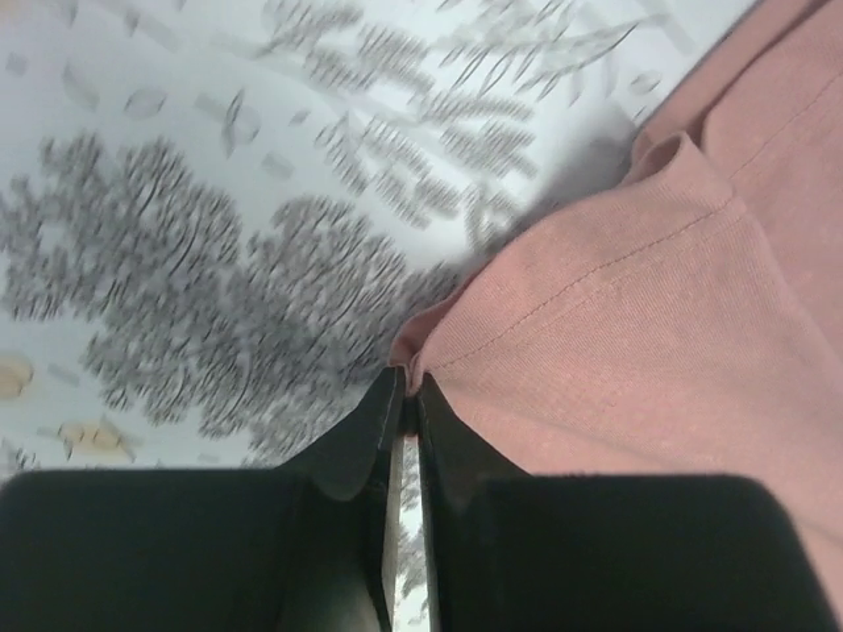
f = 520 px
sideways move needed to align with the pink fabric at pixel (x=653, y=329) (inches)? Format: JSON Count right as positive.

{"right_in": 2.9}

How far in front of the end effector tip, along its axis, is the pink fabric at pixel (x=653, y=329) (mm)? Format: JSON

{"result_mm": 14}

